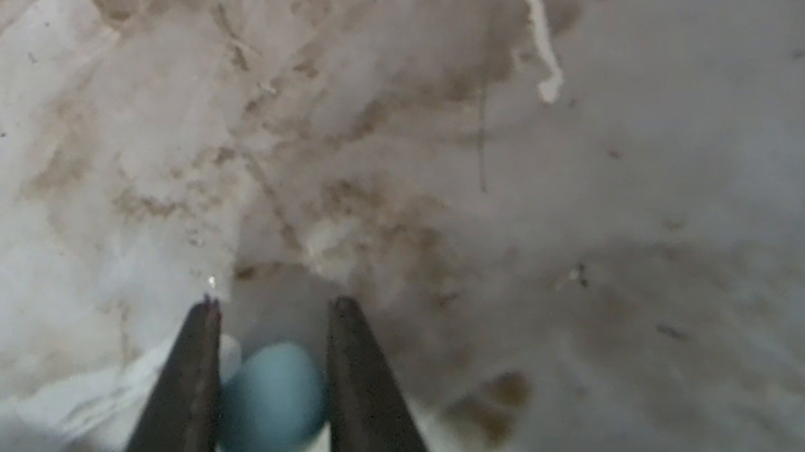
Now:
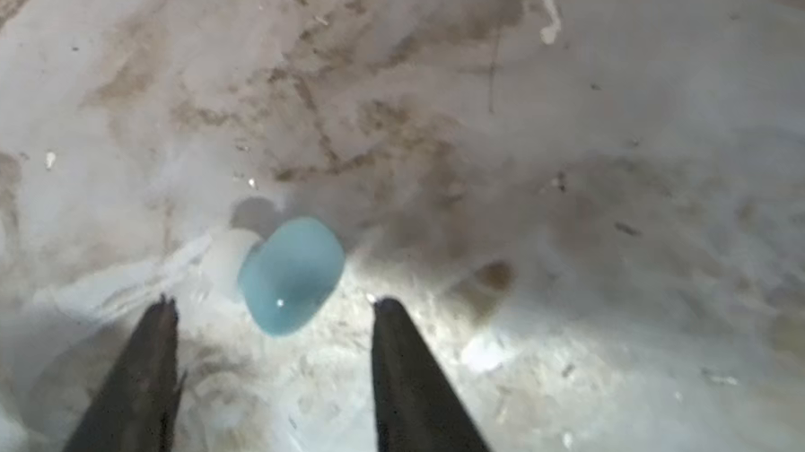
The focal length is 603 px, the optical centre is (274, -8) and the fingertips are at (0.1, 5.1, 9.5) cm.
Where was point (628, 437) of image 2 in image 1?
out of view
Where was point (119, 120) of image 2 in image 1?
[59, 213]
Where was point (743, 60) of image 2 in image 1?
out of view
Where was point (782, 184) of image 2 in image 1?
out of view
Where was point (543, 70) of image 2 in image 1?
[545, 136]
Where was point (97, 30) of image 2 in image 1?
[23, 113]
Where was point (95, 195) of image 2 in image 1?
[44, 297]
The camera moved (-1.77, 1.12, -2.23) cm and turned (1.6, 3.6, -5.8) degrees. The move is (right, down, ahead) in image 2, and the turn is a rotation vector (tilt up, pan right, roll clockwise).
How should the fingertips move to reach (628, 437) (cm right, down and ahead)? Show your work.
In image 1: out of view, so can't triangulate
Estimated depth ≈ 10.7 cm
Right of the camera ≈ 6.3 cm
Down from the camera ≈ 7.4 cm
From the fingertips = (right, down, depth) - fingertips = (6.3, 7.4, 10.7) - (0.1, 5.1, 9.5) = (6.2, 2.3, 1.2) cm
Between the fingers? no
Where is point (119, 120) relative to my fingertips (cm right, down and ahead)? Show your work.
In image 1: (59, 213)
Lens distortion: small
Without the rotation = (59, 213) rotated by (-1.6, -3.6, 5.8) degrees = (-10, 213)
Shift in x = -10 - 119 = -129 px
Pixels from centre = -10 - 274 = -284 px
Depth = (focal length × move right - pixels from centre × move ahead) / shift = (603 × (-1.77) - (-284) × (-2.23)) / (-129) = (-1067.31 - 633.32) / (-129) = -1700.63 / (-129) = 13.2 cm
Right of the camera ≈ -3.4 cm
Down from the camera ≈ 2.6 cm
From the fingertips = (right, down, depth) - fingertips = (-3.4, 2.6, 13.2) - (0.1, 5.1, 9.5) = (-3.5, -2.5, 3.7) cm
Between the fingers? no
